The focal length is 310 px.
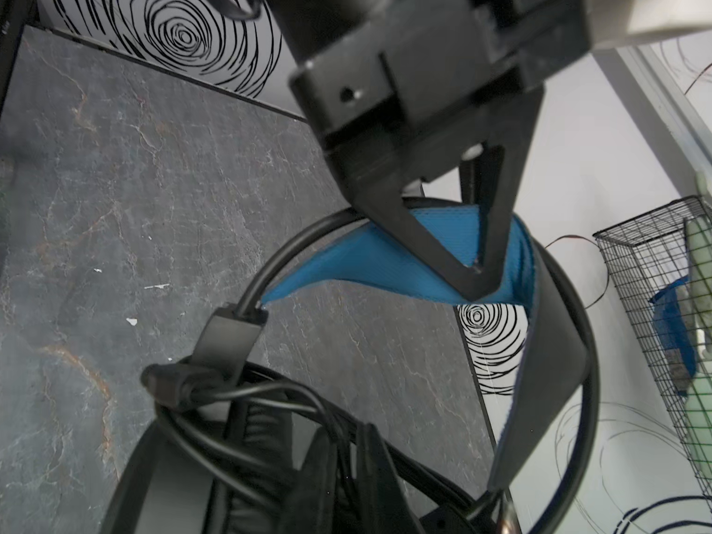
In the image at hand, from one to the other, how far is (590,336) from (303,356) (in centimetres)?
36.1

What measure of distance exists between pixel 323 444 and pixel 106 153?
1.527 ft

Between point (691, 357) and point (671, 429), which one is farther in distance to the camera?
point (671, 429)

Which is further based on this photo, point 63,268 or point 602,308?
point 602,308

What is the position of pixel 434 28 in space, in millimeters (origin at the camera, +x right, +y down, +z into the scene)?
(15, -44, 62)

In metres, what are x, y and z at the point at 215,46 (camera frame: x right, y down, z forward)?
(-0.242, -0.354, 0.523)

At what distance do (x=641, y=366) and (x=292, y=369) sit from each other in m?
0.512

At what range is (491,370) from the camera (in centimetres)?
65.6

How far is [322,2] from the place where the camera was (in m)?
0.081

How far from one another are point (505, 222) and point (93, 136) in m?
0.487

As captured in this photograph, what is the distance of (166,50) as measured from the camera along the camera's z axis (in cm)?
50.9

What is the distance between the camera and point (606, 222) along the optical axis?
52.5cm

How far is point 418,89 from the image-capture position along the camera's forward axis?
0.215ft

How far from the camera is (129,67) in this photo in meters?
0.441

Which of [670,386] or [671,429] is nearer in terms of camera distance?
[670,386]

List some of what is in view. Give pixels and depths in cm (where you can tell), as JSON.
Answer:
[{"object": "cups", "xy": [178, 492]}, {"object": "thin wire arch", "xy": [287, 249]}, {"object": "blue-lined headband", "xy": [391, 267], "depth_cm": 14.2}]

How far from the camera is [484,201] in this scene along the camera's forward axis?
0.397 ft

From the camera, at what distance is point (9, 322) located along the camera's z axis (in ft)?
0.926
